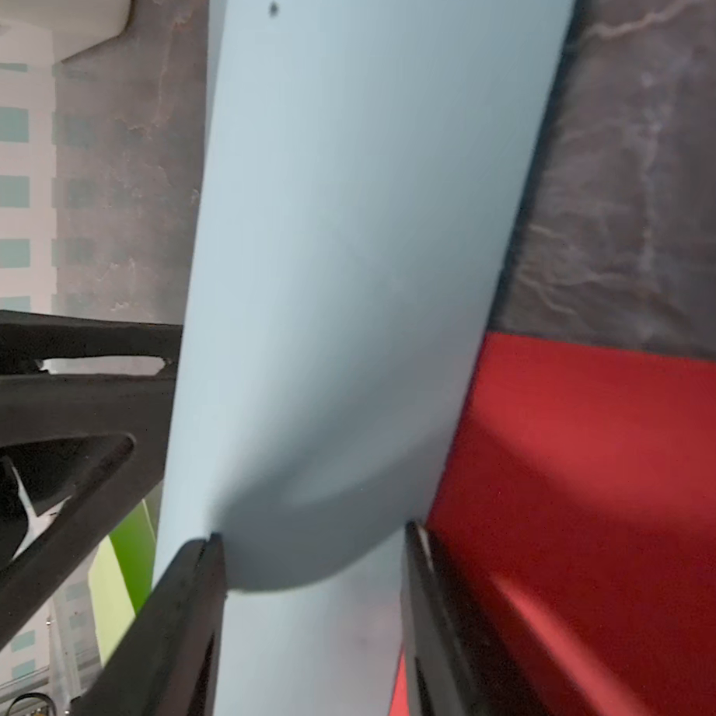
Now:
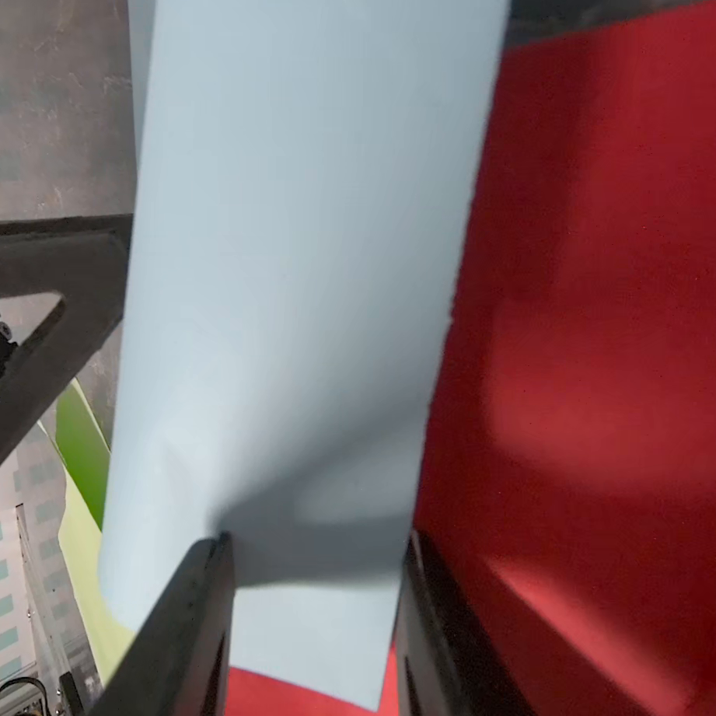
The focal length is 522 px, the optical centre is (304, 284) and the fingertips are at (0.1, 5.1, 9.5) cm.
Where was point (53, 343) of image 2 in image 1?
[119, 479]
